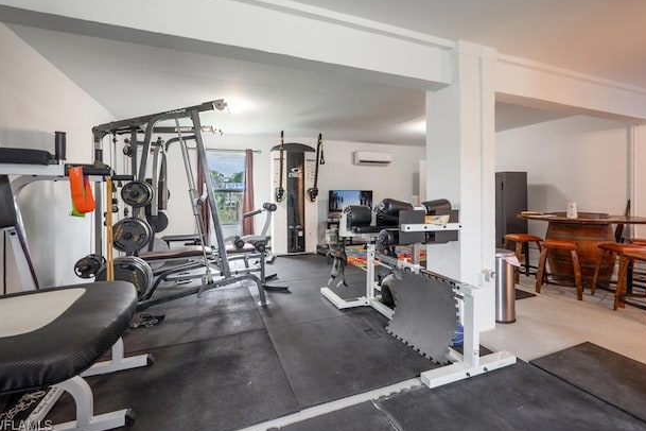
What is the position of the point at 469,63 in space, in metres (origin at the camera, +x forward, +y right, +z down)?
(2.35, 1.20, -1.25)

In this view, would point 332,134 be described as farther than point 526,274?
Yes

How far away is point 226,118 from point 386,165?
3912 mm

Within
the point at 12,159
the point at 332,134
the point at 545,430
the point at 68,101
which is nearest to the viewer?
the point at 12,159

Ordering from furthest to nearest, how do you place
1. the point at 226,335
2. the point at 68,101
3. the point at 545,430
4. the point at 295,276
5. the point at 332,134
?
the point at 332,134
the point at 295,276
the point at 68,101
the point at 226,335
the point at 545,430

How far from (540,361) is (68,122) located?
4.64 m

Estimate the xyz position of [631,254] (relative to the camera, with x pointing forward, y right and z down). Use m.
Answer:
(2.68, 2.84, 0.35)

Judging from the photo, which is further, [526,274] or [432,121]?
[526,274]

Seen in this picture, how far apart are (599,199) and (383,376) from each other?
15.9 feet

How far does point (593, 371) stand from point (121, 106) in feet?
18.2

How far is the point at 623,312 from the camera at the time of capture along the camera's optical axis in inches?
112

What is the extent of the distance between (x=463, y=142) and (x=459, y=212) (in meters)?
0.56

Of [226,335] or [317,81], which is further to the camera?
[317,81]

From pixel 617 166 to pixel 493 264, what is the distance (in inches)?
138

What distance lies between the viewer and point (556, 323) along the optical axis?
2603 millimetres

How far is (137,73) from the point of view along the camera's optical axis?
2812 mm

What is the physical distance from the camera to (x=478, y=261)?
7.99 feet

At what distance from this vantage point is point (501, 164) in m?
5.86

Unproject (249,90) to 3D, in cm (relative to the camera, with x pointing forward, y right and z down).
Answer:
(335, -86, -147)

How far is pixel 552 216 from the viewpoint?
362cm

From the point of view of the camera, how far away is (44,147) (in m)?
2.45

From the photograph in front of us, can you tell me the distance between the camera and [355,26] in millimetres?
2037

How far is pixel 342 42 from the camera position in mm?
2015
